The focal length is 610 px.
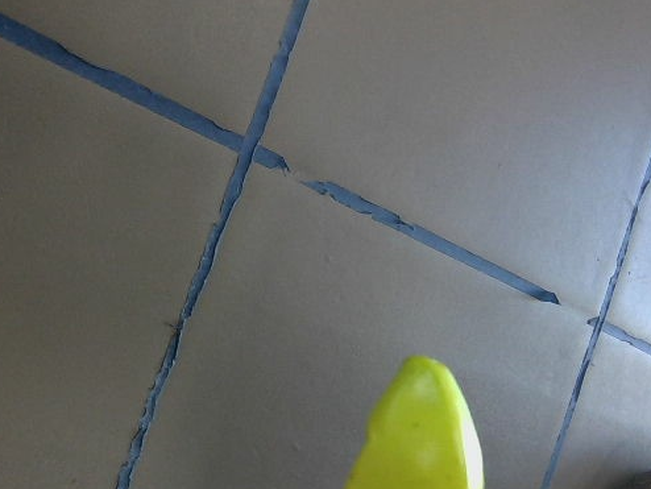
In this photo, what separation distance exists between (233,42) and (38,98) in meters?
0.11

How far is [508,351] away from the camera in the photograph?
50.9 centimetres

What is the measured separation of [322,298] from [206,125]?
133 millimetres

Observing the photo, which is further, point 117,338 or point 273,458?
point 273,458

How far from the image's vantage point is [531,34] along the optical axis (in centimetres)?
48.0

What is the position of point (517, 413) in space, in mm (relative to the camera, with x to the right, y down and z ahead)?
(163, 144, 526)

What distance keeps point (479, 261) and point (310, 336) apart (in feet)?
0.52

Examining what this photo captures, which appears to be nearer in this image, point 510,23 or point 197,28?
point 197,28

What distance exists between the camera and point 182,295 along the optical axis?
1.122 feet

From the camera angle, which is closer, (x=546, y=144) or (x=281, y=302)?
(x=281, y=302)

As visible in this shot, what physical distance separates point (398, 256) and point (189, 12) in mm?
208

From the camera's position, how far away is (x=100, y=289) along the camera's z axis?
12.44 inches

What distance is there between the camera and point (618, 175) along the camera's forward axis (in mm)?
568

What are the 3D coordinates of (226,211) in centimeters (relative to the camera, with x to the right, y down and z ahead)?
(-5.7, -1.9, 35.2)

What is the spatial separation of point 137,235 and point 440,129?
0.746 ft

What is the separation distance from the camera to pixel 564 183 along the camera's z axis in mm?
525

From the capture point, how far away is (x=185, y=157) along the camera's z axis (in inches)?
13.16

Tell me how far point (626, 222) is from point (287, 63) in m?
0.38

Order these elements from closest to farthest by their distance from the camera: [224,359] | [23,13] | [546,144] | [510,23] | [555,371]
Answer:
[23,13], [224,359], [510,23], [546,144], [555,371]

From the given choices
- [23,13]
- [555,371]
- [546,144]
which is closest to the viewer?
[23,13]

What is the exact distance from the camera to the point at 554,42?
19.51 inches

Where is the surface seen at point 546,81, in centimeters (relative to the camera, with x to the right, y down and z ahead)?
(17.3, -12.8, 49.5)

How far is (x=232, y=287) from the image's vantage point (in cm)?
36.0
